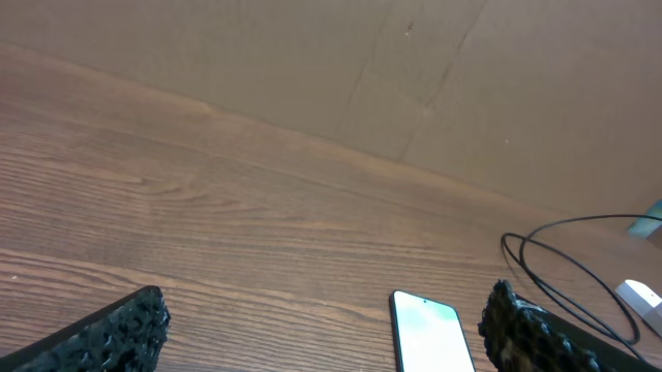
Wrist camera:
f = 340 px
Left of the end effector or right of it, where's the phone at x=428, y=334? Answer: right
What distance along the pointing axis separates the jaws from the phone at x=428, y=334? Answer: 0.153 meters
